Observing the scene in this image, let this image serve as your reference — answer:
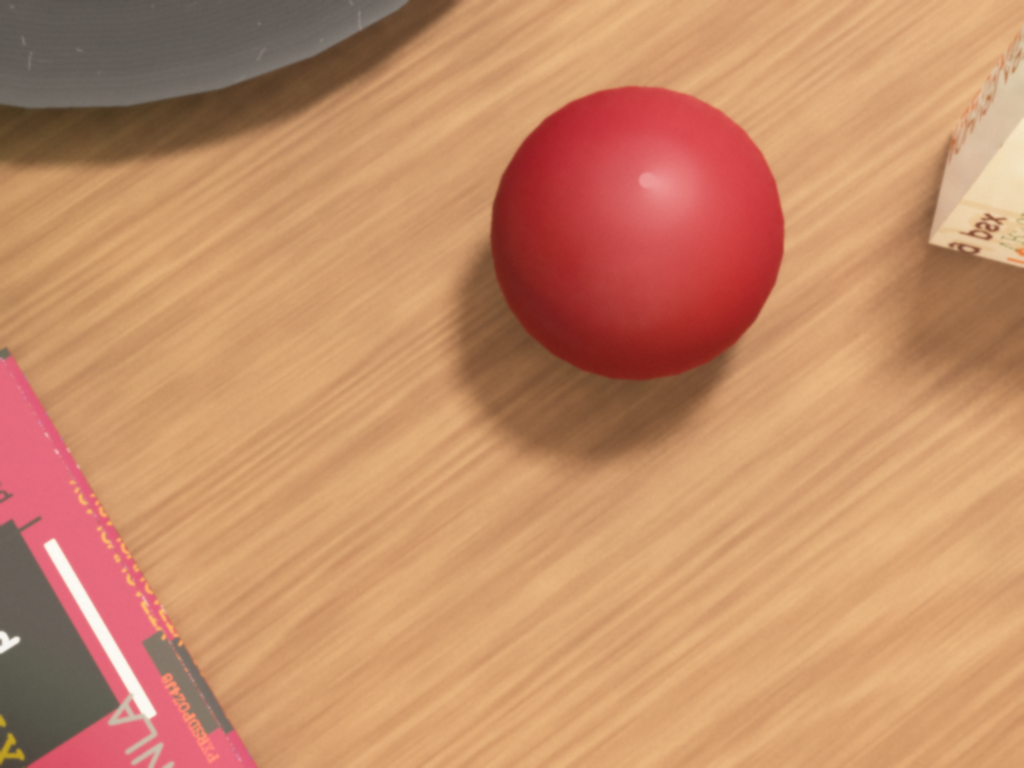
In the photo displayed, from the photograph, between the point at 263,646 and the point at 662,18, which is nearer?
the point at 263,646

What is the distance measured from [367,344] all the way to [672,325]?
0.075 m

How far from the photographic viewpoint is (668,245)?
0.274 metres

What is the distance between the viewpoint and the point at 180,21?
0.329 meters

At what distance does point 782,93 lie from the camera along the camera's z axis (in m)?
0.339

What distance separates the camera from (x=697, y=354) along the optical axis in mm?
290

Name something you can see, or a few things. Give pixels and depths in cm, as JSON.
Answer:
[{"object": "ball", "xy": [637, 233], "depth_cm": 27.3}]

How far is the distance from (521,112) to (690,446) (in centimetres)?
8.2

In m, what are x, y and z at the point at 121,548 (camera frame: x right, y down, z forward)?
(-0.079, 0.033, 0.315)

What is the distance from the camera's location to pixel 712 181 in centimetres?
27.7

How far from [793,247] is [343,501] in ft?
0.358

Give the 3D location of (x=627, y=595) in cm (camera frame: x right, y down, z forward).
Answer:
(2.3, 4.3, 31.3)

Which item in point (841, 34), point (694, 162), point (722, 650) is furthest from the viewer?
point (841, 34)

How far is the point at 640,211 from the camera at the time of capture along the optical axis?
0.273 meters

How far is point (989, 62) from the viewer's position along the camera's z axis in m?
0.340

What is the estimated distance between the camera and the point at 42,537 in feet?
0.987

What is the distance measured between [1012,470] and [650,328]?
0.298 feet

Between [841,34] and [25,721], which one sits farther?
[841,34]
